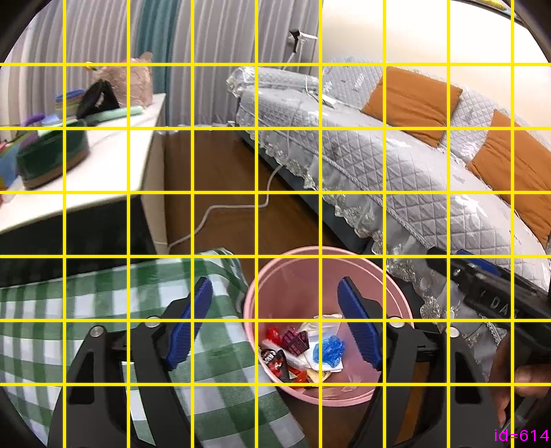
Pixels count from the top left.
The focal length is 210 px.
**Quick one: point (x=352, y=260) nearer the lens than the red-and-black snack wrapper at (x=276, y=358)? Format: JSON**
{"value": false}

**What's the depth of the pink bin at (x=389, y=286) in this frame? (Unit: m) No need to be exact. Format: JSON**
{"value_m": 0.30}

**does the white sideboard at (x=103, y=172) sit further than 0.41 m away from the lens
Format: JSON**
{"value": false}

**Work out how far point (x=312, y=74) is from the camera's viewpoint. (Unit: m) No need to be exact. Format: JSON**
{"value_m": 1.78}

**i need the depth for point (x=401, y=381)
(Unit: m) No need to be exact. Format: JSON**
{"value_m": 0.04}

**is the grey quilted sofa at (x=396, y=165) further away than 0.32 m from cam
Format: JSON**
{"value": true}

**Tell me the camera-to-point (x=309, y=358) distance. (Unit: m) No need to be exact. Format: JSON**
{"value_m": 0.36}

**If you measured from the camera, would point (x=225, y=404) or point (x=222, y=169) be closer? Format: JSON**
{"value": "point (x=225, y=404)"}

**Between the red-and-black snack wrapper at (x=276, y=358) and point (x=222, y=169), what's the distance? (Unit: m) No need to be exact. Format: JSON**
{"value_m": 1.01}

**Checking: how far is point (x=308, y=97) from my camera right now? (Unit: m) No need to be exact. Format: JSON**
{"value_m": 1.12}

